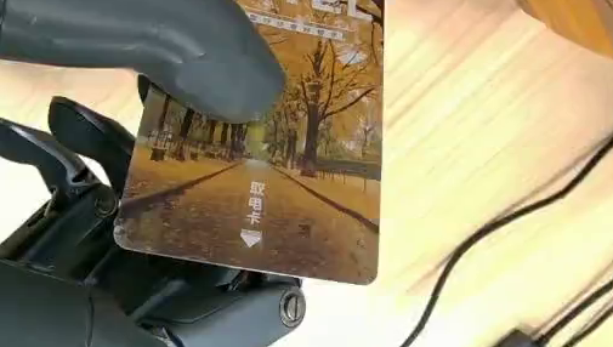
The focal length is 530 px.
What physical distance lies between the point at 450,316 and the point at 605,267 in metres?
0.168

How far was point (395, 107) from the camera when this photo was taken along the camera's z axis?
0.969ft

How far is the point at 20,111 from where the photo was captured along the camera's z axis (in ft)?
0.697

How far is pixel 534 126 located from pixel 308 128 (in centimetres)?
27.2

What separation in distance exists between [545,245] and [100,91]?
0.374 meters

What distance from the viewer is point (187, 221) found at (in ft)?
0.355

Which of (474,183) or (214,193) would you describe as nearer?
(214,193)

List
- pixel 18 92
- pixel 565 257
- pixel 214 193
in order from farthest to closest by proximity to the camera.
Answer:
1. pixel 565 257
2. pixel 18 92
3. pixel 214 193

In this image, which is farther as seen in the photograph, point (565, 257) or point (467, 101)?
point (565, 257)

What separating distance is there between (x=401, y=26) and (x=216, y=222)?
0.187 metres

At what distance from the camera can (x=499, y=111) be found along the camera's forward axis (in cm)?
32.9

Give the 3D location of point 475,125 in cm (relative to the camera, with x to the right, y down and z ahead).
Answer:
(10.1, -2.9, 32.8)

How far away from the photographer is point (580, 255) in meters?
0.478

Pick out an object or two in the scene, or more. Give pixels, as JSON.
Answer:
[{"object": "card", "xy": [268, 131]}]

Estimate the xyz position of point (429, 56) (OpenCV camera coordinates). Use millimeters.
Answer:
(64, -61, 283)

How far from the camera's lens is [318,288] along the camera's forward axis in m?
0.369

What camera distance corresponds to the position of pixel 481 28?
28.6 centimetres

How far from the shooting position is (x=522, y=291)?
476 millimetres
